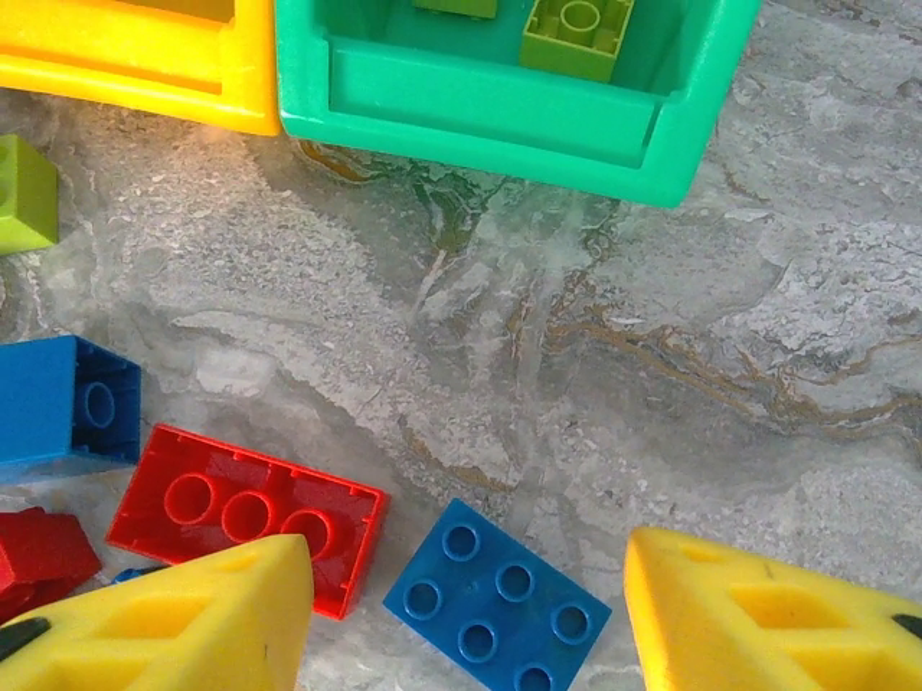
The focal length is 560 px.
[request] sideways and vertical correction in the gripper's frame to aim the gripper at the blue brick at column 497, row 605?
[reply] right: 0.7 centimetres, down: 4.2 centimetres
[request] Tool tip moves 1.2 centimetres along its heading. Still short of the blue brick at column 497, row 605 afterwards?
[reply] yep
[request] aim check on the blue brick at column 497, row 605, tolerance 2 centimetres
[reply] nope
